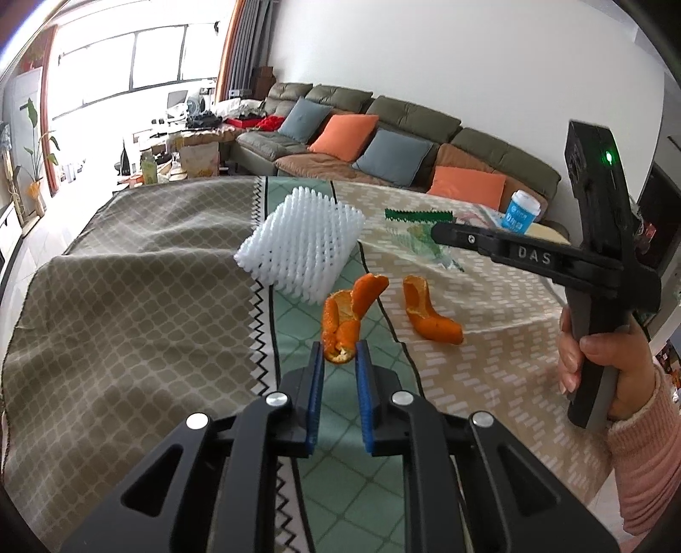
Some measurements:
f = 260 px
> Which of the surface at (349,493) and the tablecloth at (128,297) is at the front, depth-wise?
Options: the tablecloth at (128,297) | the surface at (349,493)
the surface at (349,493)
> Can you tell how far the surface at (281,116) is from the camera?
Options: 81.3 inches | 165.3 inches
81.3 inches
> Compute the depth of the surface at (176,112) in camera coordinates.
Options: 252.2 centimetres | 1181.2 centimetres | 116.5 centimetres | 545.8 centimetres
252.2 centimetres
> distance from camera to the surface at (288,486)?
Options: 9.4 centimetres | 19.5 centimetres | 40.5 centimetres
9.4 centimetres
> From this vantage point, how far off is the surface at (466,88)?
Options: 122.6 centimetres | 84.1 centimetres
122.6 centimetres
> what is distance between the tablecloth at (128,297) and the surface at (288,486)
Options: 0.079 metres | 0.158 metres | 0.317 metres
0.158 metres
